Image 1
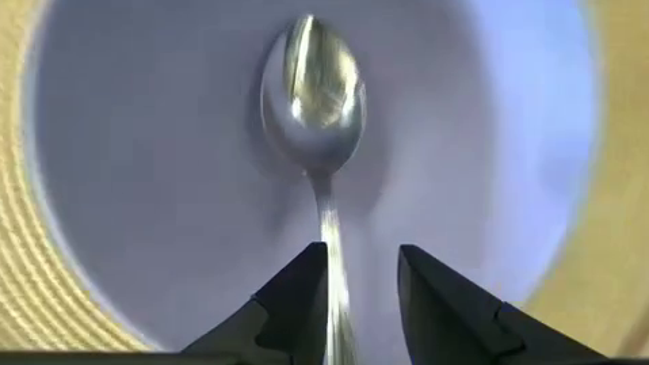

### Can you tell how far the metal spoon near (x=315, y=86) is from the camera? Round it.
The depth is 7 inches.

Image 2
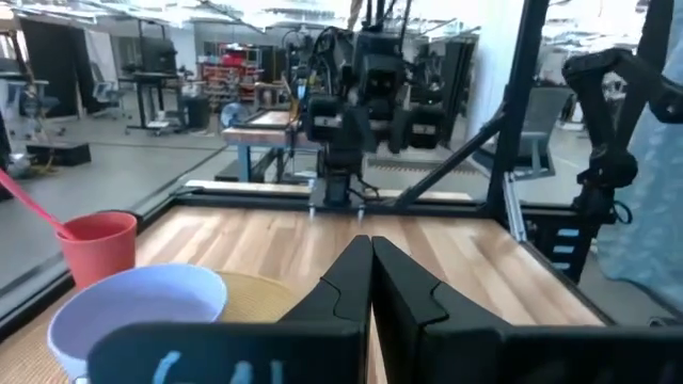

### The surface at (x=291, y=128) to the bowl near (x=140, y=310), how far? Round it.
About 65 inches apart.

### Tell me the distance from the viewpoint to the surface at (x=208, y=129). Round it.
Approximately 197 inches.

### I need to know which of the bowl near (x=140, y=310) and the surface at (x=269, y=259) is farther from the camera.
I think the surface at (x=269, y=259).

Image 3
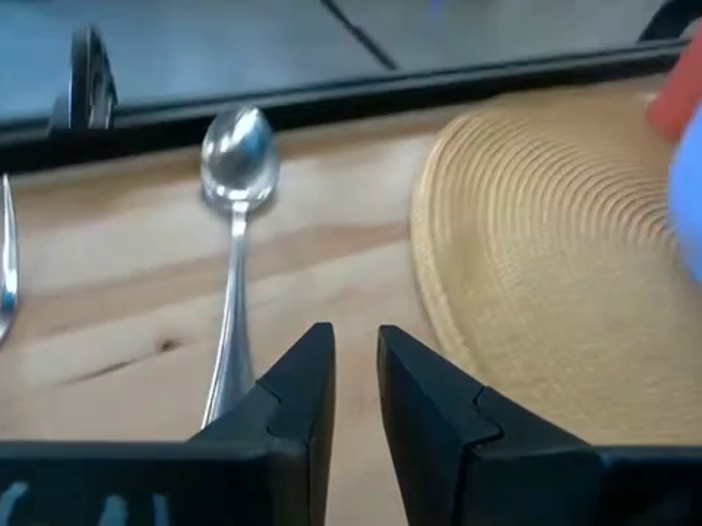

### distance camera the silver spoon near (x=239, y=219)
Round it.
Roughly 9 inches.

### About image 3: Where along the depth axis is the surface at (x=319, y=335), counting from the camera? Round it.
That's 4 inches.

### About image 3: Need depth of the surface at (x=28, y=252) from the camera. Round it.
The depth is 8 inches.

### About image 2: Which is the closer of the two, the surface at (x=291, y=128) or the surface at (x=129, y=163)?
The surface at (x=291, y=128) is closer.

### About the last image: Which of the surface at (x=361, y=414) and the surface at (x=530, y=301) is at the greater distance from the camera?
The more distant is the surface at (x=530, y=301).

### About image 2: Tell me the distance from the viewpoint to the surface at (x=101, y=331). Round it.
Approximately 14 inches.

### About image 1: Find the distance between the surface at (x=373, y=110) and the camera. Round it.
Around 8 inches.

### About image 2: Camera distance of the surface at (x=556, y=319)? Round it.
Somewhere near 19 inches.

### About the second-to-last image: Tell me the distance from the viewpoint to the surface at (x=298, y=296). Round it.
I'd estimate 20 inches.

